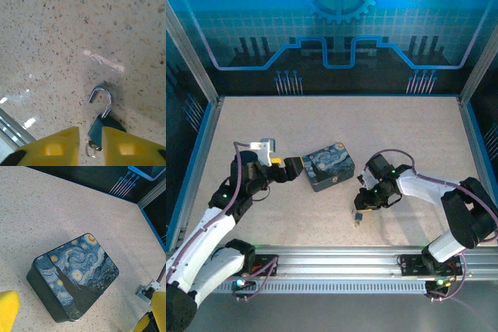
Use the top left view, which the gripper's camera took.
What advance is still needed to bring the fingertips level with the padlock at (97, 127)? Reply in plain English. The remaining forward travel before the fingers are even with the padlock at (97, 127) is 2.1 centimetres.
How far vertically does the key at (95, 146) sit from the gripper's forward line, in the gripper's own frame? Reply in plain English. In the eye-in-hand camera, the up/down gap between the gripper's aim and the key at (95, 146) is 3.9 centimetres down.
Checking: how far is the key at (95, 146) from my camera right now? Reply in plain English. The range from the camera to the key at (95, 146) is 13.1 centimetres.
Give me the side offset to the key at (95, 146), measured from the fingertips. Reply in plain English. To line the gripper up with the key at (95, 146), it needs to move 0.5 centimetres right.
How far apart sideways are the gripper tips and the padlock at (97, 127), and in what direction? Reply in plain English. Taken left-right from the claw, the padlock at (97, 127) is located 0.6 centimetres right.
